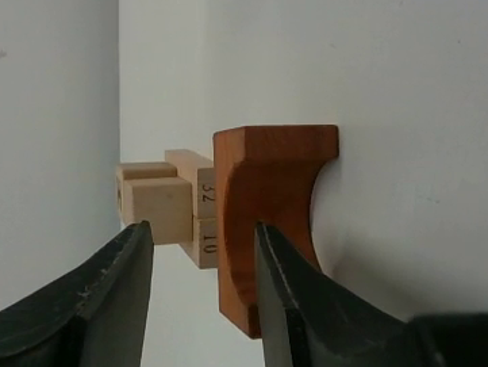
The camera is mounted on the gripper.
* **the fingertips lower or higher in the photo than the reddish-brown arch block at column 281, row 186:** Lower.
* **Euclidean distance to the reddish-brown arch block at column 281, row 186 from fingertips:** 0.03 m.
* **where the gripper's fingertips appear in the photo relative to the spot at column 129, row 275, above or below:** Above.
